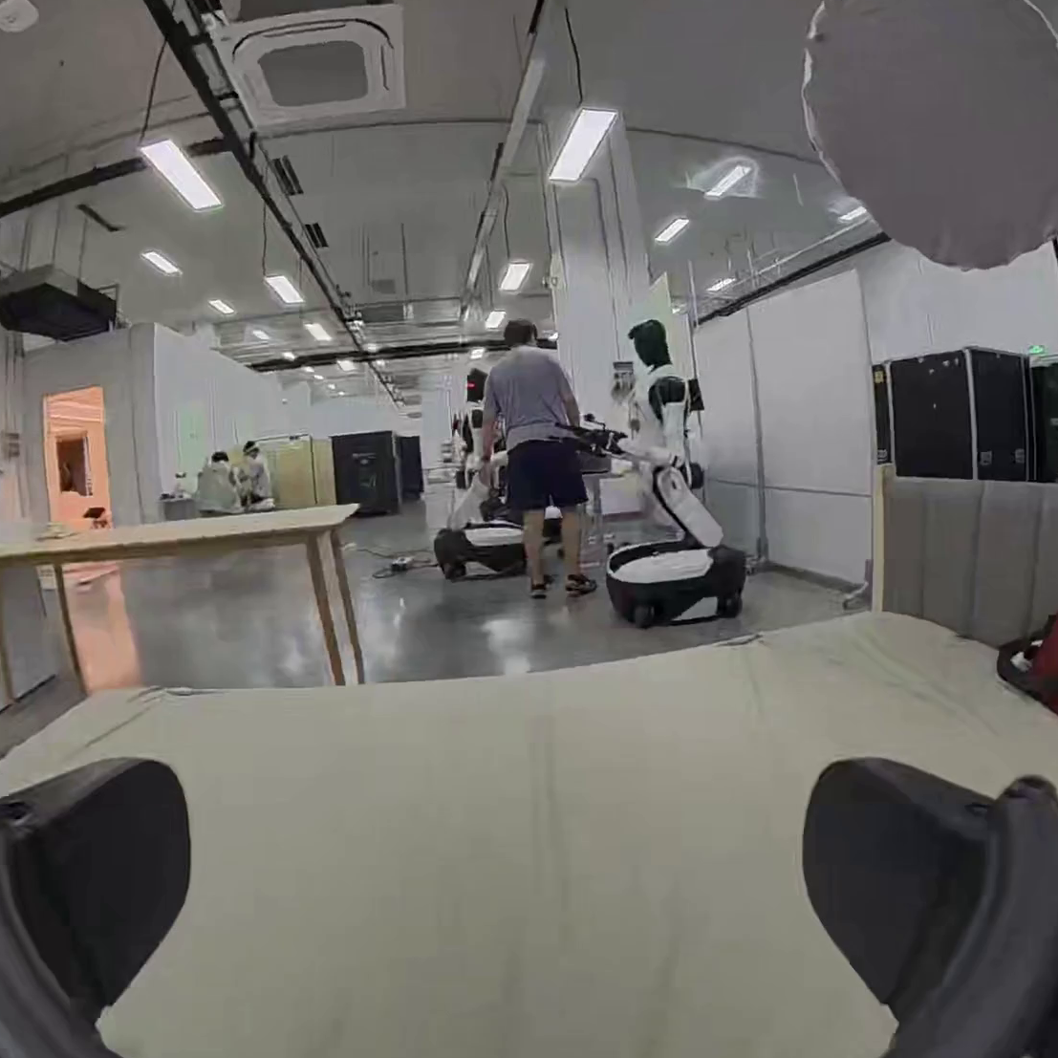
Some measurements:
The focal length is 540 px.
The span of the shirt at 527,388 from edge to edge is 0.54 m.
